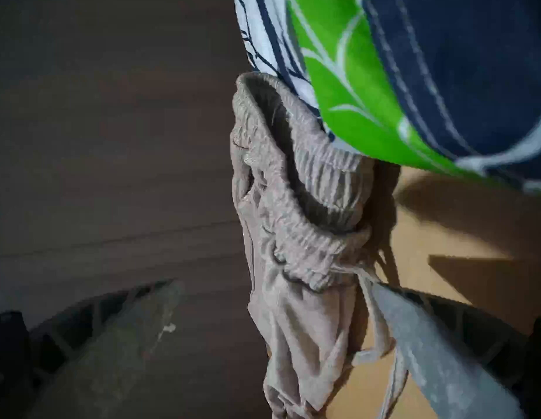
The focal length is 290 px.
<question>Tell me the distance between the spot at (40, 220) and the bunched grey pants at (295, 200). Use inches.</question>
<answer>approx. 43.2 inches</answer>
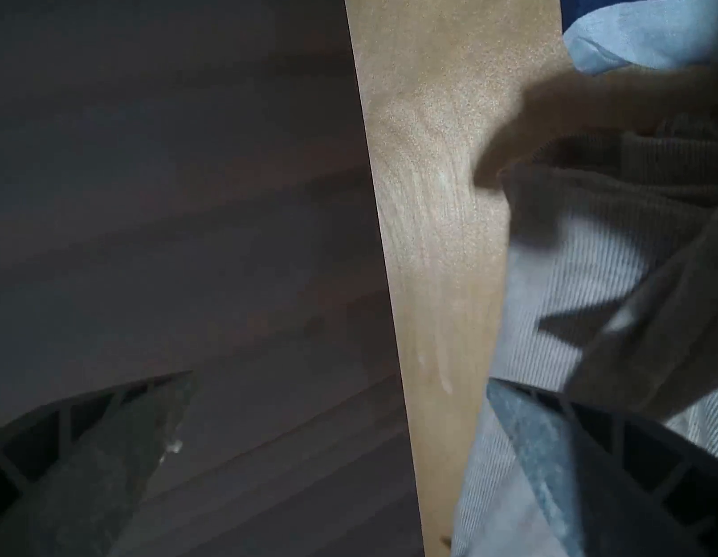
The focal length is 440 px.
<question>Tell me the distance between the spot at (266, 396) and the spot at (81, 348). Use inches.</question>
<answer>approx. 13.3 inches</answer>
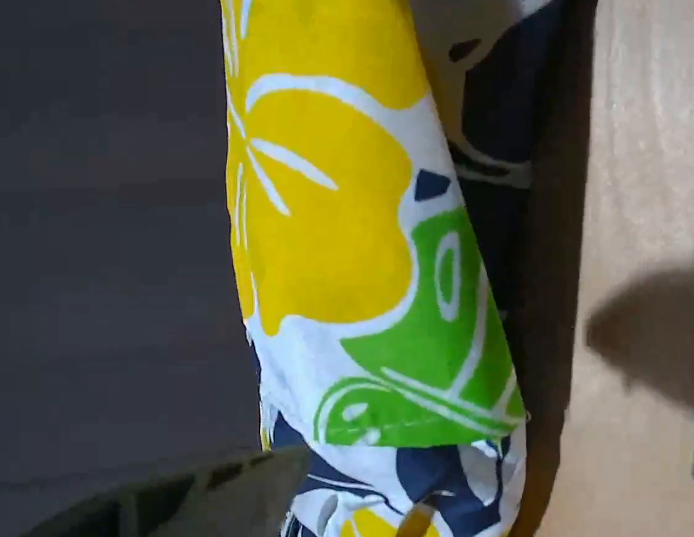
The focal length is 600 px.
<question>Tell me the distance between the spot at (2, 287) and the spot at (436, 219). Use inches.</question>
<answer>approx. 36.4 inches</answer>
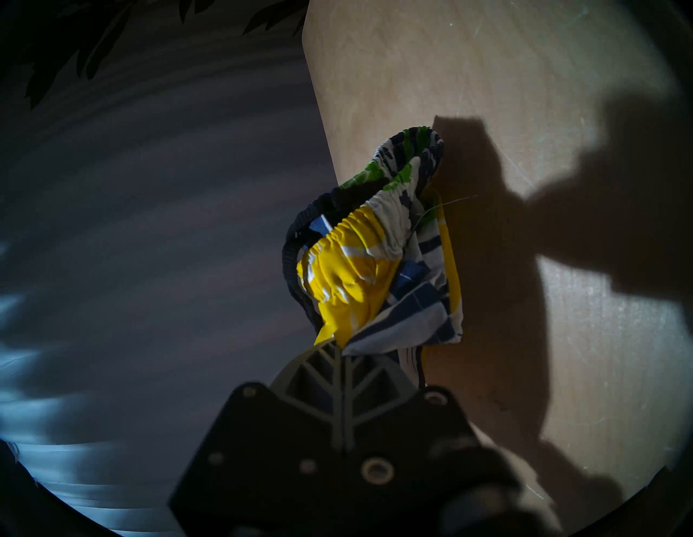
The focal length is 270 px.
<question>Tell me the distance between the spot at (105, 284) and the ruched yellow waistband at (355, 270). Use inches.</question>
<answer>approx. 40.3 inches</answer>
